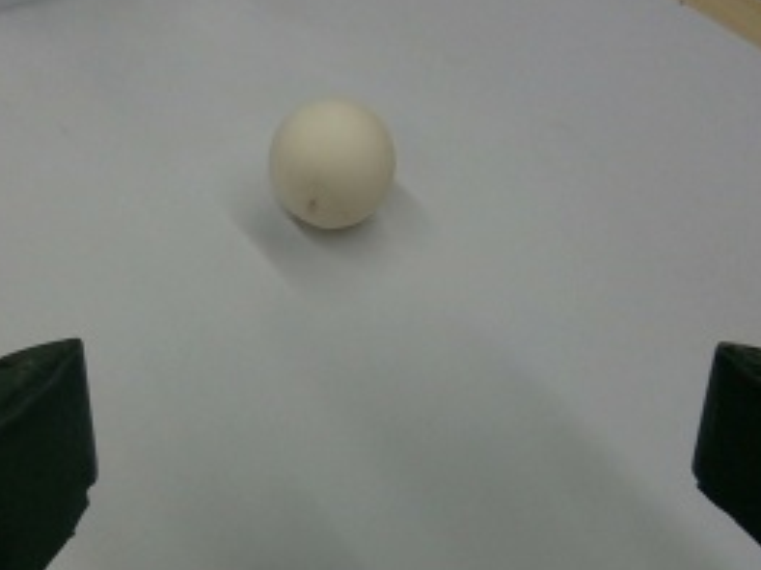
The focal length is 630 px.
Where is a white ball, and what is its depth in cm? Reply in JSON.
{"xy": [331, 154], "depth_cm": 18.2}
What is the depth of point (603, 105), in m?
0.264
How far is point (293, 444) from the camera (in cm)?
16.7
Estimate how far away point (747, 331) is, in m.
0.206
